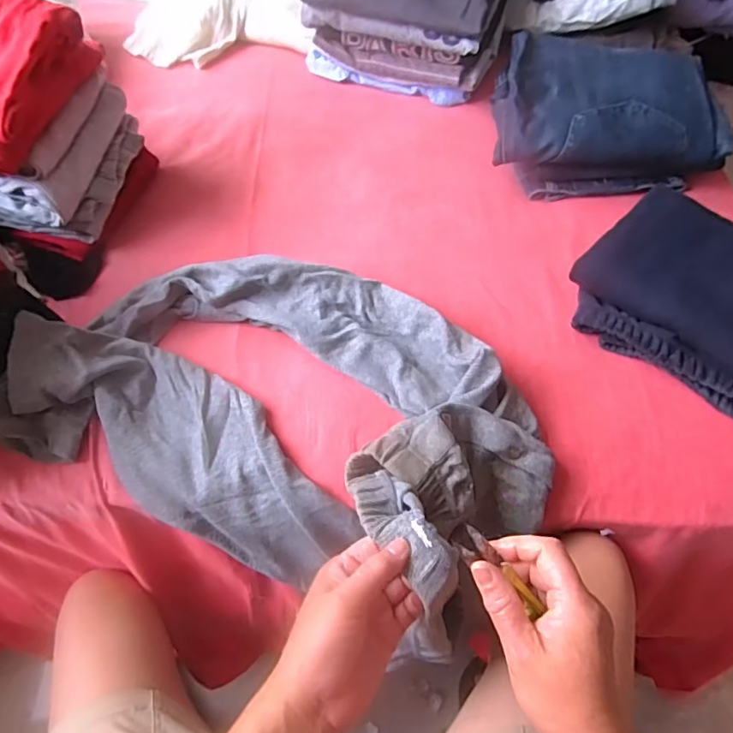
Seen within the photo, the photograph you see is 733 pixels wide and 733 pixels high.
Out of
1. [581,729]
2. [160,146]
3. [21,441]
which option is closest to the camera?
[581,729]

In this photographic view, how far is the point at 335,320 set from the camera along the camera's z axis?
575 mm

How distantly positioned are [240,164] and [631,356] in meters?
0.558

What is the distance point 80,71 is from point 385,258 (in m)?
0.398

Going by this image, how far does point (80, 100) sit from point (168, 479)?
1.493 ft

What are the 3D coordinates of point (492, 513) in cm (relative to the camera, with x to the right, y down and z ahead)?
(11.8, 13.9, 50.4)

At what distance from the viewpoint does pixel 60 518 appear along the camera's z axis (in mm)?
543

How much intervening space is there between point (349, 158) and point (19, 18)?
1.292ft

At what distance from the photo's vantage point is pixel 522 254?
66.4 centimetres

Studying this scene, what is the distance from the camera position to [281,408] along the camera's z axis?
1.803 ft

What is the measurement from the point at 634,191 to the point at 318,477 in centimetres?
56.6

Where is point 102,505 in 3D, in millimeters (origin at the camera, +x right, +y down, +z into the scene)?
(-262, 138, 517)

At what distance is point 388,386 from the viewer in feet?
1.814

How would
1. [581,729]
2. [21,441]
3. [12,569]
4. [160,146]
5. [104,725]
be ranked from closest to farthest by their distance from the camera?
[581,729], [104,725], [21,441], [12,569], [160,146]

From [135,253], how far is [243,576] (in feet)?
1.363

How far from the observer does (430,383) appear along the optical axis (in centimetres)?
56.6

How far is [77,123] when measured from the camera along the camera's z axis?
0.617m

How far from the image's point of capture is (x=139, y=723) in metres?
0.463

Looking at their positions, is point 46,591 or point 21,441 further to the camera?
point 46,591

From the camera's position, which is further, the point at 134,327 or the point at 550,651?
the point at 134,327

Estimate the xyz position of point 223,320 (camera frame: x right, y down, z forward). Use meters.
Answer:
(-0.163, -0.052, 0.600)

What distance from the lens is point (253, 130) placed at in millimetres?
784

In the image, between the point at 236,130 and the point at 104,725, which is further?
the point at 236,130
